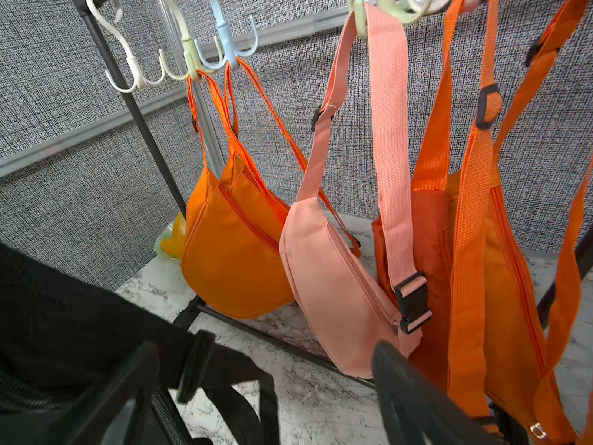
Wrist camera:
Operator: With a barrier placed midway between the orange webbing strap at (466, 371) and the zip at (342, 247), which side of it in the image, right or left, would the arm reach to grab the orange webbing strap at (466, 371)?
Robot: Right.
Operator: If the orange webbing strap at (466, 371) and the zip at (342, 247) were lined up directly in front of the lens without changing how far each is from it, which would stay fully visible, the orange webbing strap at (466, 371) or the zip at (342, 247)?
Robot: The orange webbing strap.
Operator: So that the arms' paths don't cross, which object should the right-hand arm in the image handle, the orange webbing strap at (466, 371) or the zip at (342, 247)?
Robot: The orange webbing strap.
